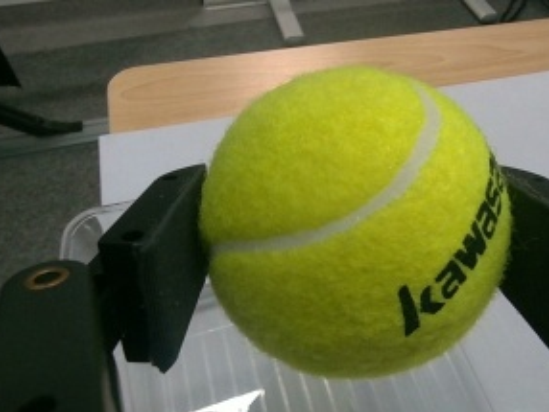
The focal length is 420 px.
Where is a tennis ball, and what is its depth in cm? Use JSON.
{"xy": [356, 215], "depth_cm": 6.0}
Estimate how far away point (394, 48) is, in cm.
39.2
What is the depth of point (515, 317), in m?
0.217
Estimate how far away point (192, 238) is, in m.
0.089
